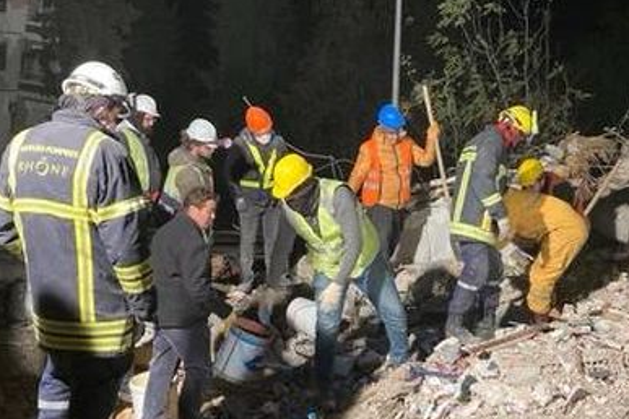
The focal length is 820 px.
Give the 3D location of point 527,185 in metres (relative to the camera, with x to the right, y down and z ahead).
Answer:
(1.79, -0.20, 6.87)

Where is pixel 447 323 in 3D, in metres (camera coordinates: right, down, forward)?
(1.10, 0.95, 6.74)

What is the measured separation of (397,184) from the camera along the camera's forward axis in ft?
25.7

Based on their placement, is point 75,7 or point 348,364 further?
point 75,7

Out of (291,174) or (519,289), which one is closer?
(291,174)

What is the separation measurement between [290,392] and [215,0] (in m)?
29.1

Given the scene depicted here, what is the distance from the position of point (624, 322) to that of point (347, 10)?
24.1 meters

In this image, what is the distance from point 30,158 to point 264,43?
1175 inches

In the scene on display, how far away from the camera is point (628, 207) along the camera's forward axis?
346 inches

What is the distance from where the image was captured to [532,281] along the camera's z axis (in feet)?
22.6

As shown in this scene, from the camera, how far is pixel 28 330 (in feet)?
23.3

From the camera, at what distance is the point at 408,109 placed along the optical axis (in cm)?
1379

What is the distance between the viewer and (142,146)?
660cm

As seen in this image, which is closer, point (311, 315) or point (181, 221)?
point (181, 221)

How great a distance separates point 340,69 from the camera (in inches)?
1159

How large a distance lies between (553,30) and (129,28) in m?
15.0

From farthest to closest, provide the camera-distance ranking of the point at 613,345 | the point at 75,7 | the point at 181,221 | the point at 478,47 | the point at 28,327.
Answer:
the point at 75,7 → the point at 478,47 → the point at 28,327 → the point at 613,345 → the point at 181,221

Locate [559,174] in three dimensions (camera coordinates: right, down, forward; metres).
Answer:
(2.72, -0.39, 9.03)

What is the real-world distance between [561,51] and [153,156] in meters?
21.8

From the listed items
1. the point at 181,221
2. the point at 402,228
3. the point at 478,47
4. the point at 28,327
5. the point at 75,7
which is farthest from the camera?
the point at 75,7

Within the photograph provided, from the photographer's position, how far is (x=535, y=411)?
5.45m

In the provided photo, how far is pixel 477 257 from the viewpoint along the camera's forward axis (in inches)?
255

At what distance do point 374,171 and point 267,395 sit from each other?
258 cm
